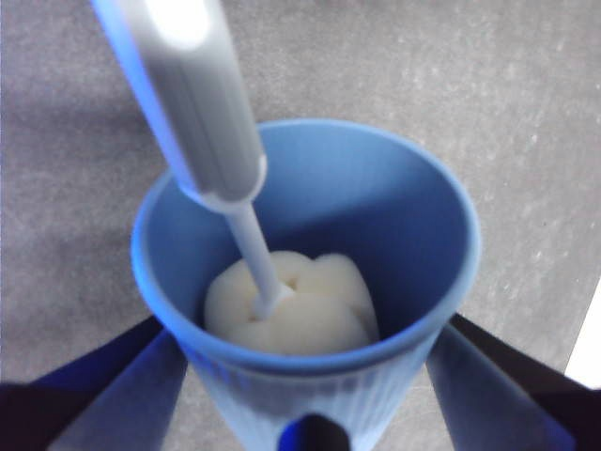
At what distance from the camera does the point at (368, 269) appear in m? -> Its depth is about 0.14m.
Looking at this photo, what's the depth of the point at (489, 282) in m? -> The camera is 0.41m from the point at (489, 282).
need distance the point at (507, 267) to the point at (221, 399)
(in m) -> Close to 0.40m.
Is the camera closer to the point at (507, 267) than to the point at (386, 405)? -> no
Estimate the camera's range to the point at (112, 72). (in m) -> Roughly 0.15m from the viewpoint.
